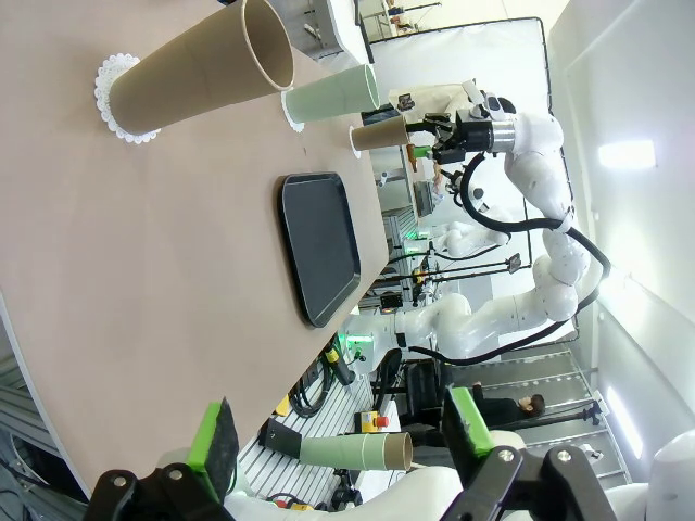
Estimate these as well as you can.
the spot at pixel (601, 341) depth from viewpoint:
3.747 m.
the spot at pixel (281, 388)-to-spot at pixel (547, 200) depth gap:
0.169 m.
the spot at pixel (313, 381) or the spot at pixel (481, 132) farther away:
The spot at pixel (313, 381).
